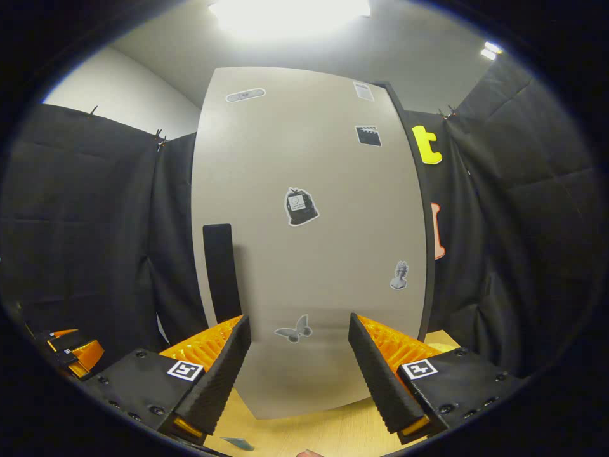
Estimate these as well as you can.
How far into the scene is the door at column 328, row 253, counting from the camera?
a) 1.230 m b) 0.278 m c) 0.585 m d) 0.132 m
b
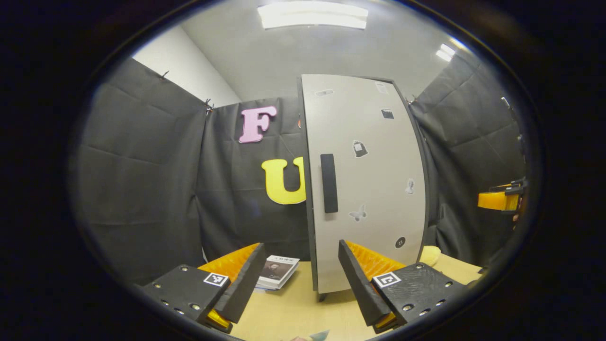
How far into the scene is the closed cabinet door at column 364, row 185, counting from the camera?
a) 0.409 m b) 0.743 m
a
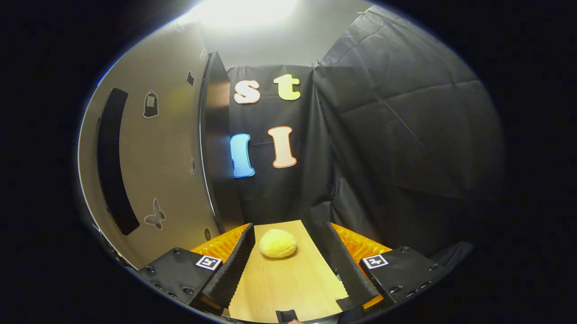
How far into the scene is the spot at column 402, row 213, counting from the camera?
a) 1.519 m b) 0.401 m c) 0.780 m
b
